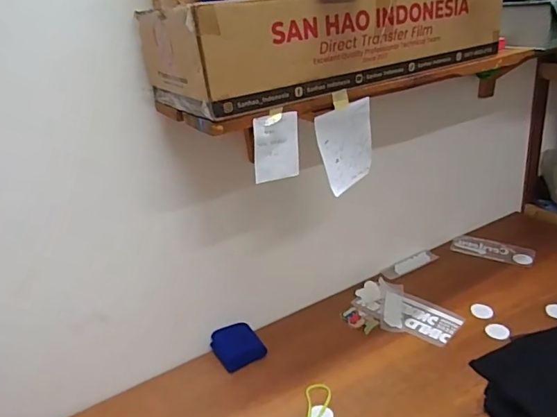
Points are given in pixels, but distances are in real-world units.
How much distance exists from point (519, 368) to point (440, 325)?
0.230 metres

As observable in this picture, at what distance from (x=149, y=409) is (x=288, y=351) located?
34.8cm

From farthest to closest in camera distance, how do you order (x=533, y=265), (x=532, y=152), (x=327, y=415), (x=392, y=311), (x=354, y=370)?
(x=532, y=152) → (x=533, y=265) → (x=392, y=311) → (x=354, y=370) → (x=327, y=415)

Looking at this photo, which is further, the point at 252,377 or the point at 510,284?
the point at 510,284

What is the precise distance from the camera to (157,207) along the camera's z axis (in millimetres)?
1068

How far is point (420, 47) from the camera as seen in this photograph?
82.5cm

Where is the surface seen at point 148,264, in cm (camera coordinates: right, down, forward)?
(-29.9, 13.0, 108.5)

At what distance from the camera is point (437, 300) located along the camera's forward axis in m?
1.299

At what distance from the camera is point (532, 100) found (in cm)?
155.3

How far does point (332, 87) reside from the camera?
2.497ft

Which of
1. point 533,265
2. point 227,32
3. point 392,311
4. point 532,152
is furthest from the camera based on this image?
point 532,152

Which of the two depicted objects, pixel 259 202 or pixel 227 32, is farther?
pixel 259 202

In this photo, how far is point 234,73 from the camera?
2.191 feet

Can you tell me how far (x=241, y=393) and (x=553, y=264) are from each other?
3.249ft

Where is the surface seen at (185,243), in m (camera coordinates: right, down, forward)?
(-0.222, 0.084, 1.121)

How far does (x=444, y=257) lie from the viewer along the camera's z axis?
1.489 metres

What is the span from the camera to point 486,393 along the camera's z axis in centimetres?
99.1

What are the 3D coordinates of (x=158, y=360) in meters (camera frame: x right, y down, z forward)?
(-0.292, 0.370, 1.147)

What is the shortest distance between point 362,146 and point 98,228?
1.961 feet

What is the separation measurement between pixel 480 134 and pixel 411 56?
2.749ft

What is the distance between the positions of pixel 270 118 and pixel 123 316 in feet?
2.065

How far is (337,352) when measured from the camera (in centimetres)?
115.0
